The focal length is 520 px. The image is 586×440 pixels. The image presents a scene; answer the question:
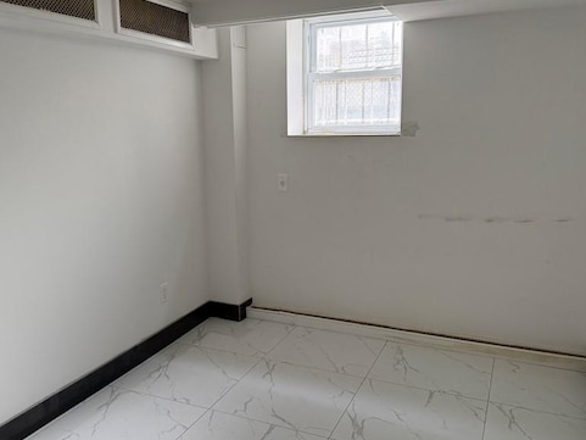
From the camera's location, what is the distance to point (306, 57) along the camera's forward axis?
3554 millimetres

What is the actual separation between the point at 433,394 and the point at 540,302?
872mm

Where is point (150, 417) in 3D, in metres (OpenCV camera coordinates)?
(-0.70, 0.96, 2.54)

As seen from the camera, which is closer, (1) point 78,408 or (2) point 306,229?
(1) point 78,408

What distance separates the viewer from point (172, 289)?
336 centimetres

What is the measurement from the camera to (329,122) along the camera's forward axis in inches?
140

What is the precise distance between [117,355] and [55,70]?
156 centimetres

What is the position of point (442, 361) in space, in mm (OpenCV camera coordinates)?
(876, 830, 3175)

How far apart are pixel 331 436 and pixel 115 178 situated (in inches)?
67.5

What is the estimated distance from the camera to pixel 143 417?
2.54m

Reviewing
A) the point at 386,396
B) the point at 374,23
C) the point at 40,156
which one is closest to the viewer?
the point at 40,156

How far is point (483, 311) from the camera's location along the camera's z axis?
3255 mm

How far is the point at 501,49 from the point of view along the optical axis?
2950 mm

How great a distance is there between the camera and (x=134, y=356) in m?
3.03

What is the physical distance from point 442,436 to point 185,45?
2.48m

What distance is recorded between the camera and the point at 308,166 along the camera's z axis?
3512 millimetres

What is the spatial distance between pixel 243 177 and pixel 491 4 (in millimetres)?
1840

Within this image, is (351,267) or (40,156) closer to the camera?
(40,156)

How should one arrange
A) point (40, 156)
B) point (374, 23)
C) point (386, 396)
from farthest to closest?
point (374, 23), point (386, 396), point (40, 156)

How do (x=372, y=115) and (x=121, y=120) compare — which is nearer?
(x=121, y=120)

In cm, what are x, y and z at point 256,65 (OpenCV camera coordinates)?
(-25, -105, 353)

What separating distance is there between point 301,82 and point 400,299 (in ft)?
5.22

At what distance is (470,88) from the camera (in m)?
3.05
